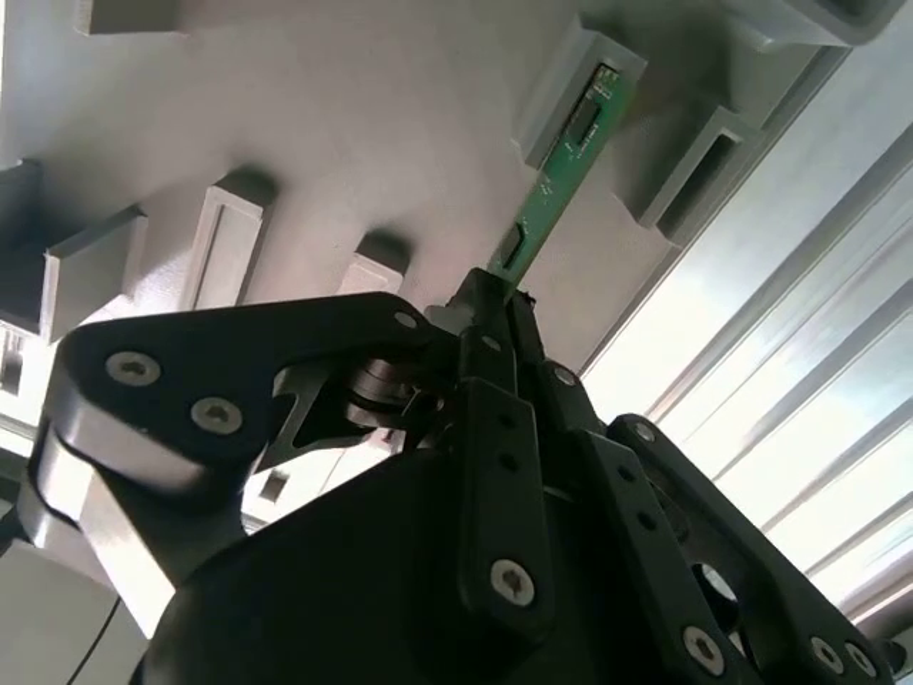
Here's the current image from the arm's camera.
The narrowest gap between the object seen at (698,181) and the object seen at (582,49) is 2 centimetres.
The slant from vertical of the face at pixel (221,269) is 86°.
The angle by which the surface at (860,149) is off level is 0°.
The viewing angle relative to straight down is 31°.
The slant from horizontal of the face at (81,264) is 87°.
